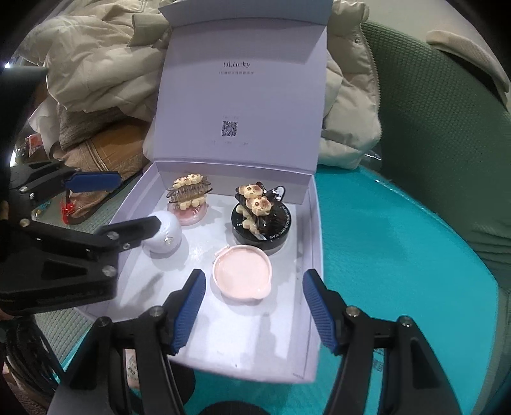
Width across the small pink round compact at (242, 268), please. around 0.06 metres
i need the depth for the small pink round compact at (242, 268) around 0.19 metres
